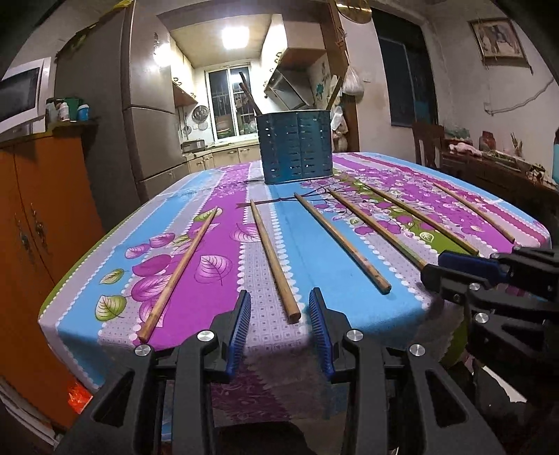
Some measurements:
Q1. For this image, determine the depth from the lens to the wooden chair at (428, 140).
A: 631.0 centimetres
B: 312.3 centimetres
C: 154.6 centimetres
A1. C

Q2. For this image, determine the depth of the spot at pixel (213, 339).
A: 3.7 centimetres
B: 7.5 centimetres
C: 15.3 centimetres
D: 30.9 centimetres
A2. B

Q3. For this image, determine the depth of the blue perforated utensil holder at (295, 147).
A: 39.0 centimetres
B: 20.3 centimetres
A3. A

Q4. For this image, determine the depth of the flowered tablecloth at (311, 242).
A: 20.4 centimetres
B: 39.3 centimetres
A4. A

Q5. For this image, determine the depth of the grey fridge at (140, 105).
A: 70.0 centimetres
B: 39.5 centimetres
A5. A

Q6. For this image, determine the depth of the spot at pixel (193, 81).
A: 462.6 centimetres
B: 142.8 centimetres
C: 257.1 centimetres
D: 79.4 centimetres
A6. C

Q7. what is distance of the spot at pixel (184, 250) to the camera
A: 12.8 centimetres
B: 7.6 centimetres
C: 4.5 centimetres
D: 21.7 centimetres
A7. D

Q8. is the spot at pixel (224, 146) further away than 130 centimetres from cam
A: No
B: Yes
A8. B

